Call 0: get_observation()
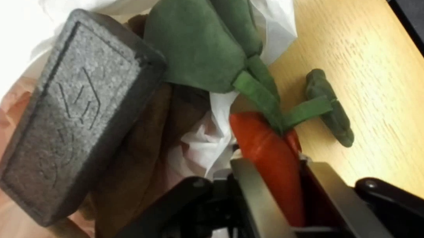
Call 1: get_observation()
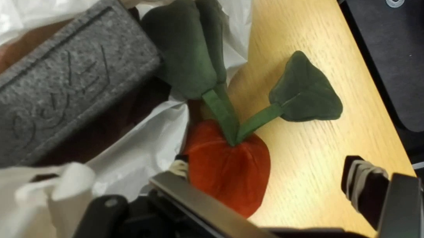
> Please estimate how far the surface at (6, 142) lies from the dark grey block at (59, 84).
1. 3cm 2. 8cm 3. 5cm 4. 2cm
3. 5cm
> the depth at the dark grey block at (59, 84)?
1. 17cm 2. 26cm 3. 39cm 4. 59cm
1. 17cm
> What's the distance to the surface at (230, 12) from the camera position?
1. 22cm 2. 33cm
1. 22cm
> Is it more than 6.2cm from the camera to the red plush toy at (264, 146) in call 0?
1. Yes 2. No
1. Yes
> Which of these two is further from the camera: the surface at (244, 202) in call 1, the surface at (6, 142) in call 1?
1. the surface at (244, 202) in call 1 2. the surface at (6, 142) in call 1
1. the surface at (244, 202) in call 1
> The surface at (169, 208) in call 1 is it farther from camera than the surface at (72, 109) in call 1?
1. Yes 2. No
2. No
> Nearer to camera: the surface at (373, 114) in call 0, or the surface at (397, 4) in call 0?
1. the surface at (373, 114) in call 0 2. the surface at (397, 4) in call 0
1. the surface at (373, 114) in call 0
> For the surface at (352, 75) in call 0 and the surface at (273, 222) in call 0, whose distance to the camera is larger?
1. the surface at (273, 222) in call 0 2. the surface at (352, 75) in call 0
2. the surface at (352, 75) in call 0
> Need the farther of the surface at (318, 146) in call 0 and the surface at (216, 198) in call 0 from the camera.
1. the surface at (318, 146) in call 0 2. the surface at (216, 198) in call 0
1. the surface at (318, 146) in call 0
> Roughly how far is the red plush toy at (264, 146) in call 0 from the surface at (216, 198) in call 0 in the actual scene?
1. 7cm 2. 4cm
2. 4cm
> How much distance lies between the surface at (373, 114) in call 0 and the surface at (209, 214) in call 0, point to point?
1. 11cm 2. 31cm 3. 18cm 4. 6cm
3. 18cm
